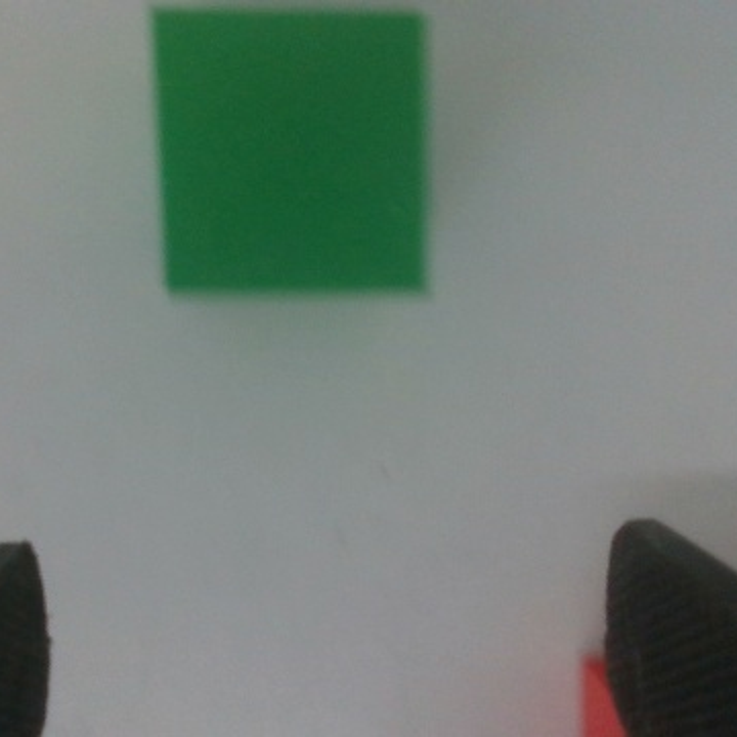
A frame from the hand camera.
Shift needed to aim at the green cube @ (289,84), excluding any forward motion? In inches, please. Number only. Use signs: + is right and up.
[-0.3, 2.3]
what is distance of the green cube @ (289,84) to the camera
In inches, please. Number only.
7.6
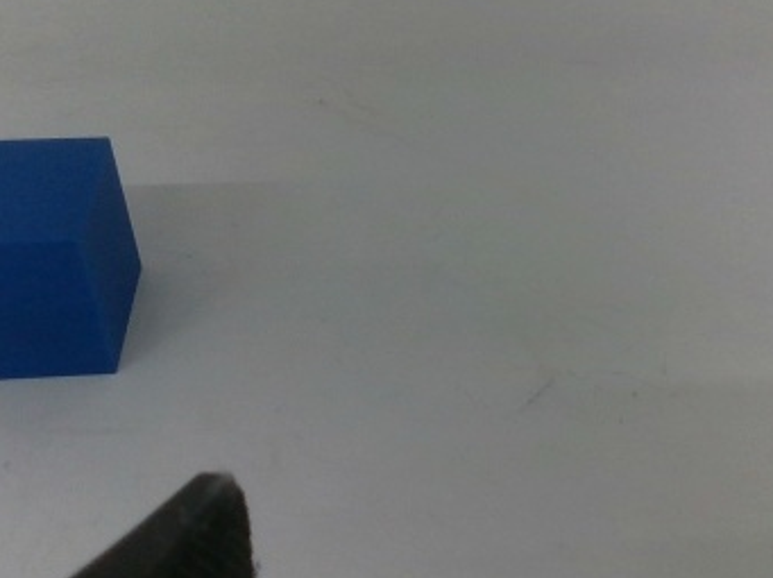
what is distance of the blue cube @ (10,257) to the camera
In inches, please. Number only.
10.8
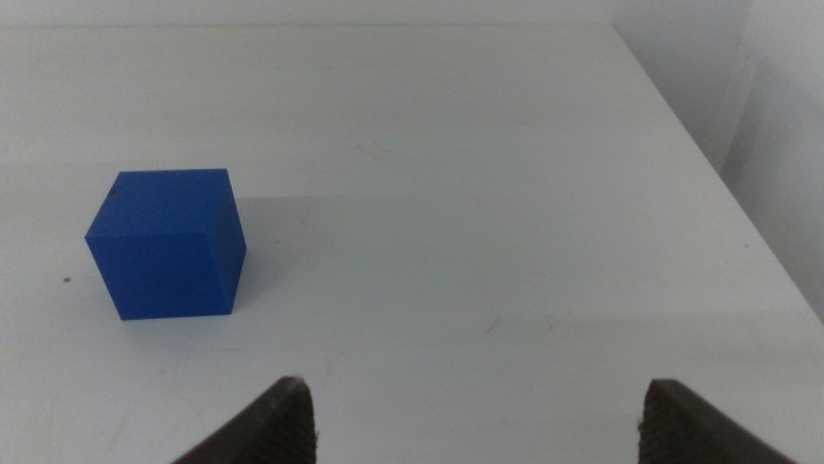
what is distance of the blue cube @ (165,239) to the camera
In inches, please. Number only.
10.7
